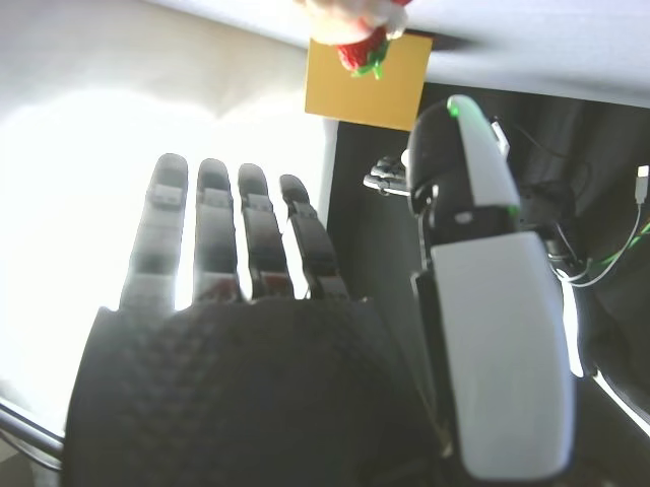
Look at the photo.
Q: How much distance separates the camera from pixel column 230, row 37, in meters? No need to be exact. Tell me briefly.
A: The distance between the lens and pixel column 230, row 37 is 0.46 m.
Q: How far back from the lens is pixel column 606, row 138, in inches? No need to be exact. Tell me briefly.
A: The distance from the camera to pixel column 606, row 138 is 25 in.
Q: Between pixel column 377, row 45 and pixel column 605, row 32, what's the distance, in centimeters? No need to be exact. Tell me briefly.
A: Between pixel column 377, row 45 and pixel column 605, row 32, the distance is 24 cm.
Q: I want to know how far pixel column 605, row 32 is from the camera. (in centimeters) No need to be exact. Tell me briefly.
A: The camera is separated from pixel column 605, row 32 by 24 cm.
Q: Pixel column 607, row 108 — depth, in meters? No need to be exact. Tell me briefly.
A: Pixel column 607, row 108 is at a depth of 0.62 m.
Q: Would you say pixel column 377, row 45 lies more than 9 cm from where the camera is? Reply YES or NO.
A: YES.
